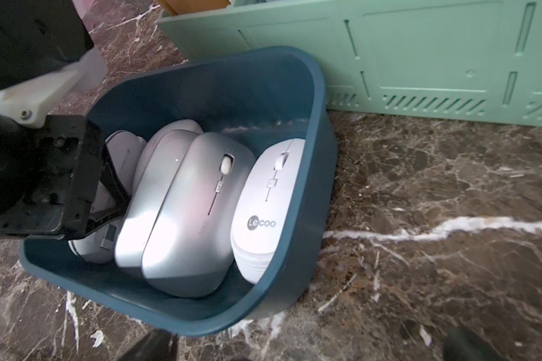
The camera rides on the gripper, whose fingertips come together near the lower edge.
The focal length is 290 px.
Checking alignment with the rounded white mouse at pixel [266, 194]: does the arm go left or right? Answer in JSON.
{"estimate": "left"}
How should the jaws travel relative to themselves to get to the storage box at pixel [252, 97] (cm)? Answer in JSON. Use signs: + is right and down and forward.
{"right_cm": -4.4, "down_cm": -4.3, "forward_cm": 17.1}
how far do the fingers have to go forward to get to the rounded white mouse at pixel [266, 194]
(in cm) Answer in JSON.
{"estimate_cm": 9.9}
